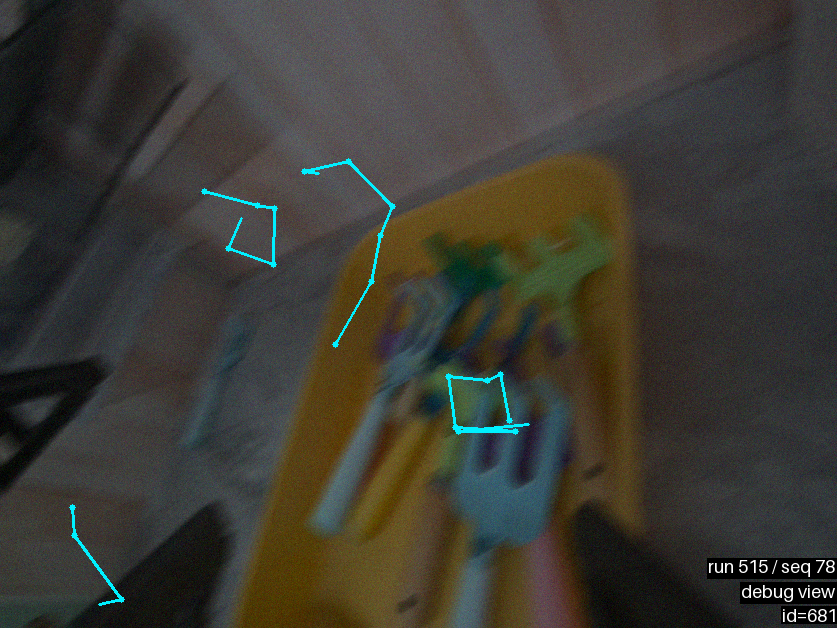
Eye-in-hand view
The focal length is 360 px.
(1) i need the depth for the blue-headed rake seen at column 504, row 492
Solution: 8.4 inches
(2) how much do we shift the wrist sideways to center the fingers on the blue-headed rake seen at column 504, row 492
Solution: 2.3 inches right
